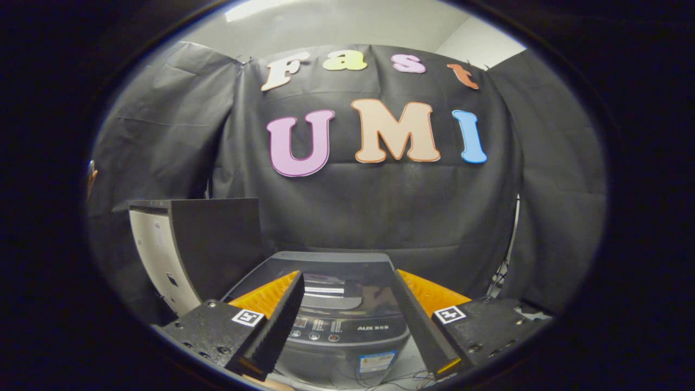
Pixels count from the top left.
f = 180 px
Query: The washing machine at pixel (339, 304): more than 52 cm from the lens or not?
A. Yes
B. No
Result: B
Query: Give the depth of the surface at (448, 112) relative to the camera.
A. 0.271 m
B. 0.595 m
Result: B
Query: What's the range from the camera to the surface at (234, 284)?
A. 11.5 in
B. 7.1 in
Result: A
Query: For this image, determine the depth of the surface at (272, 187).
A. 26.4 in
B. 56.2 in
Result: A
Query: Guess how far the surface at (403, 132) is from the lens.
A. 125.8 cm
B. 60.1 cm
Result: B
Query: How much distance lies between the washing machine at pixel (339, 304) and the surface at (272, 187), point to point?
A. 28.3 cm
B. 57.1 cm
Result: B
